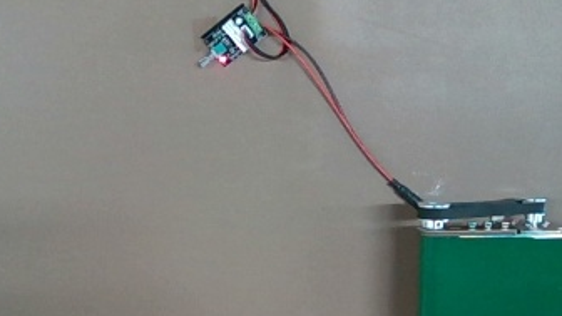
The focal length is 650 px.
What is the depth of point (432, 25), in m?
0.60
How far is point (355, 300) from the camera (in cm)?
63.2
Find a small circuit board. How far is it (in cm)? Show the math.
Position in the image: (238, 29)
Edges: (198, 64), (255, 17)
Apparent span = sqrt((255 - 198)**2 + (64 - 17)**2) = 74 px
Real span ~ 6.7 cm
Distance from the camera = focal length * real span / apparent span = 650 * 6.7 / 74 = 58.9 cm
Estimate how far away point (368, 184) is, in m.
0.62
